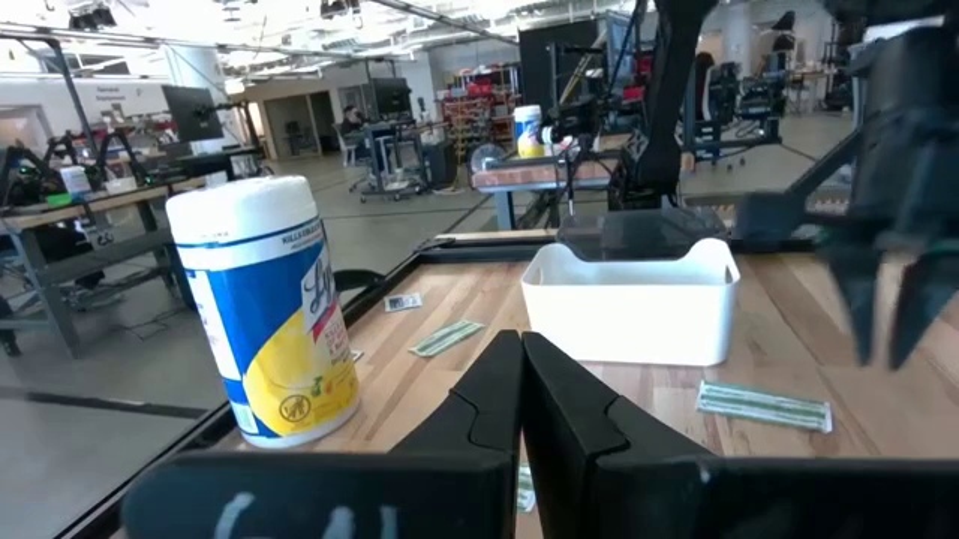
Query: Could you work out how far sideways the hand needs to shift to line up with the green-and-white strip packet located at [727, 399]?
a) 18.2 cm to the left
b) 18.2 cm to the right
Result: b
Query: please estimate depth for the green-and-white strip packet located at [727, 399]
a) 140.3 cm
b) 73.2 cm
c) 19.9 cm
d) 38.2 cm
Result: d
Query: In the gripper frame, how far must I translate up or down so I'm aligned with the green-and-white strip packet located at [727, 399]?
a) 16.8 cm up
b) 16.8 cm down
Result: b
